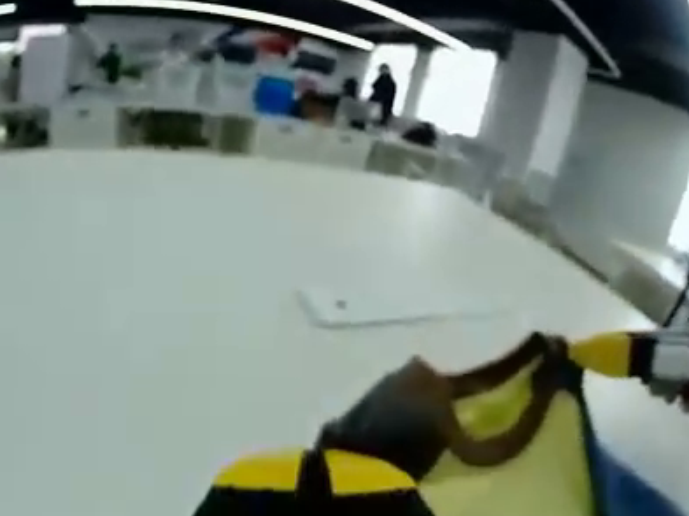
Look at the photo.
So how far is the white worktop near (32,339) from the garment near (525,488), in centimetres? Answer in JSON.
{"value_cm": 33.5}
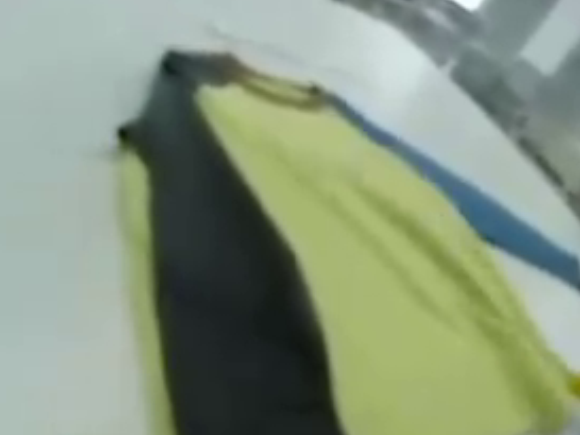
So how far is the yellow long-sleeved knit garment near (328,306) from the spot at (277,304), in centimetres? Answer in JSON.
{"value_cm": 4.1}
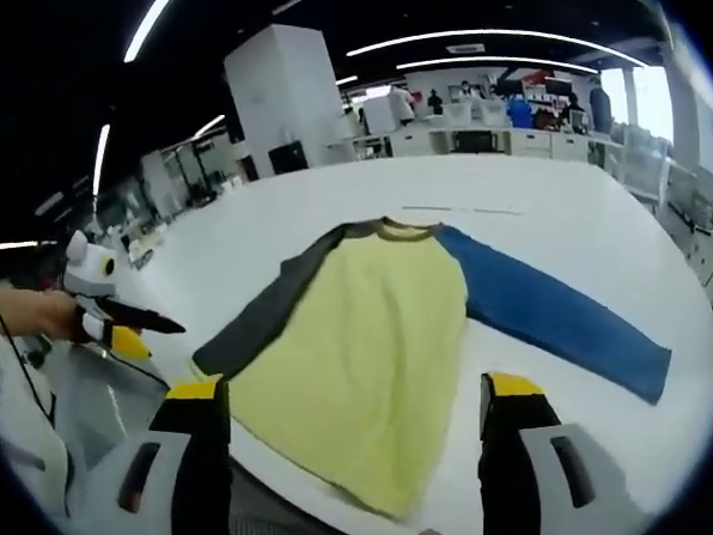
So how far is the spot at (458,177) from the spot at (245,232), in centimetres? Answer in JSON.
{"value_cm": 66.8}
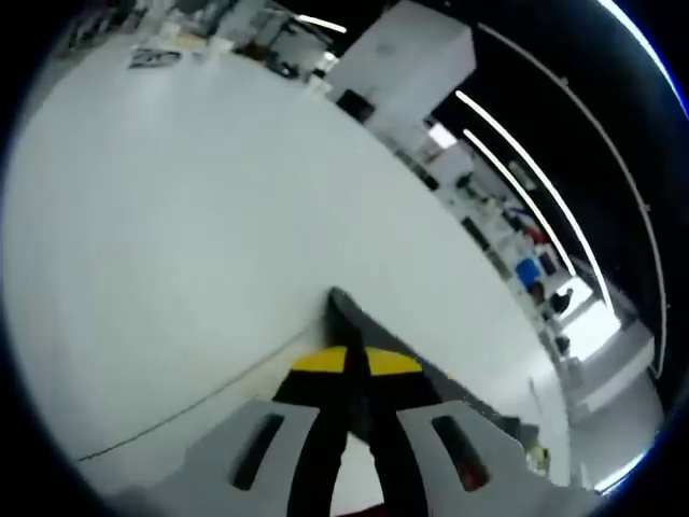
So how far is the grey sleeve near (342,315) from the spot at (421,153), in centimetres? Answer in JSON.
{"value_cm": 244.4}
